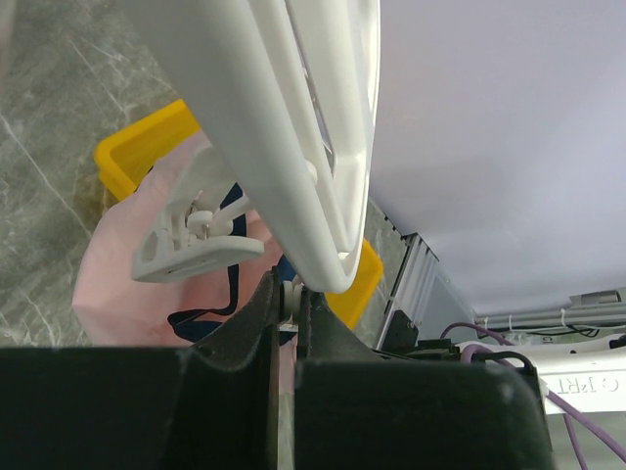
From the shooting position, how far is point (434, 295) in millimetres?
815

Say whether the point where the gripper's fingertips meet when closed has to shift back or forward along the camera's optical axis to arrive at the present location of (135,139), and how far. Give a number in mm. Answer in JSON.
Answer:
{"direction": "forward", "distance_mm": 256}

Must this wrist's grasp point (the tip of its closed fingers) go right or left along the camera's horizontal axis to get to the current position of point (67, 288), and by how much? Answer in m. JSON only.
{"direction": "left", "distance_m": 0.236}

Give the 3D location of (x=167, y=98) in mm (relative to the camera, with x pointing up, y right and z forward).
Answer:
(183, -190, 502)

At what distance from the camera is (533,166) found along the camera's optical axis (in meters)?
0.620

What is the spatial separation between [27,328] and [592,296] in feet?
3.026

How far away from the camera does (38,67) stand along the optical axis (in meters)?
0.406

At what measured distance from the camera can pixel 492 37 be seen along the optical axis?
20.36 inches

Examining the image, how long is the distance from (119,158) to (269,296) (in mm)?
362

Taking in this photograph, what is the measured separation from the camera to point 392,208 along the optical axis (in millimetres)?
804

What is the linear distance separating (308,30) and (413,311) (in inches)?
27.45

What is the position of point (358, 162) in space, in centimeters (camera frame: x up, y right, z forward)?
(2.8, 1.8, 14.5)

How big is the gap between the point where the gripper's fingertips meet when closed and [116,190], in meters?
0.328

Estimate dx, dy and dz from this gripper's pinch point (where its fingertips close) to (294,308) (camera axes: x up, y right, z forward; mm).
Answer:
(-2, 1, -44)

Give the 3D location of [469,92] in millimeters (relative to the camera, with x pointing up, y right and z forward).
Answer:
(221, 240, 580)

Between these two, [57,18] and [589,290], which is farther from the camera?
[589,290]

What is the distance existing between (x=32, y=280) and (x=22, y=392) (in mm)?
406

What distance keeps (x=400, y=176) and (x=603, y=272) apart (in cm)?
41.8

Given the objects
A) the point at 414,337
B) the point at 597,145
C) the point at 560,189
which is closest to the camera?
the point at 597,145

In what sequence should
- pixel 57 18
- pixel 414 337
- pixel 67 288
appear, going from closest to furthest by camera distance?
pixel 67 288 < pixel 57 18 < pixel 414 337

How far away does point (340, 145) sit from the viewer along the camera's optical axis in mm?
141

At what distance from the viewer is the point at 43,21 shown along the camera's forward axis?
0.420 m

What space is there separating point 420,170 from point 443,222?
13.3cm

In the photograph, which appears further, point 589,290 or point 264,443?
point 589,290

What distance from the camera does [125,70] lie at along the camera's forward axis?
471 mm

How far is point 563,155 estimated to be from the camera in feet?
1.924

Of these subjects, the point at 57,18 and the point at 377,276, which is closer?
the point at 57,18
